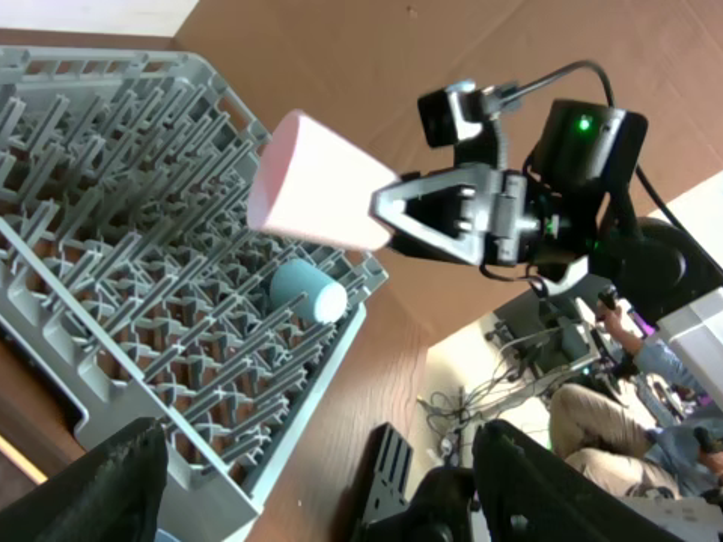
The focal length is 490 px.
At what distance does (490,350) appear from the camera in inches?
157.93

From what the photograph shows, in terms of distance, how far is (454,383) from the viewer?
10.628ft

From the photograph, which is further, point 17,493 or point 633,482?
point 633,482

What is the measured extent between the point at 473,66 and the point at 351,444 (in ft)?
2.067

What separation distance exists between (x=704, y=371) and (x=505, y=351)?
3.606m

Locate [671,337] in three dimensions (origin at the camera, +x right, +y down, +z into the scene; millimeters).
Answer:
(223, 48, 368)

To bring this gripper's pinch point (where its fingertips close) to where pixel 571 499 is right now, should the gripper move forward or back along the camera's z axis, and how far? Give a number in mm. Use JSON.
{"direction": "back", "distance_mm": 28}

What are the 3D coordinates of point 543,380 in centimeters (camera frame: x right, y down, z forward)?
(114.1, 69.2, 318.3)

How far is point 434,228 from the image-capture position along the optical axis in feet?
1.106

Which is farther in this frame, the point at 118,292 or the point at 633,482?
the point at 633,482

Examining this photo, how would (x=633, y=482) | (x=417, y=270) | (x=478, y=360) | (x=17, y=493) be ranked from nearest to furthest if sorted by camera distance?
(x=17, y=493), (x=417, y=270), (x=633, y=482), (x=478, y=360)

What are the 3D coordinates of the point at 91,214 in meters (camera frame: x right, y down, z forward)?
(-0.292, -0.061, 0.505)

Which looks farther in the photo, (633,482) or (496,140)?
(633,482)

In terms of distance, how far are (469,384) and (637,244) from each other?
10.392 ft

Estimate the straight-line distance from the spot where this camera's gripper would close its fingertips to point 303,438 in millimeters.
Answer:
532

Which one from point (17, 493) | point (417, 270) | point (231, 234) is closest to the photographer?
point (17, 493)

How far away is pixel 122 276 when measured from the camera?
502mm

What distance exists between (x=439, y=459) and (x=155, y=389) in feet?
7.780

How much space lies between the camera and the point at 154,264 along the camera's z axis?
0.530m

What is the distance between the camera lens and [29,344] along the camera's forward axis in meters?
0.360

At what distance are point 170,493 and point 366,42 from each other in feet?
2.480

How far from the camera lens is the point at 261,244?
0.721 meters

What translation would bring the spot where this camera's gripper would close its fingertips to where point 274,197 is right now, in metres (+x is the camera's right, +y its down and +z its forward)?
(-0.043, -0.077, 0.192)

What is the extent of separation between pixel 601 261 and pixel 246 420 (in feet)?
1.158

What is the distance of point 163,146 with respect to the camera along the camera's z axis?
0.636 meters

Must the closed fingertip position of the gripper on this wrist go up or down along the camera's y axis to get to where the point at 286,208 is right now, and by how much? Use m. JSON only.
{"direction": "up", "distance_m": 0.071}

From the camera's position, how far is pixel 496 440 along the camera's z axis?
0.299ft
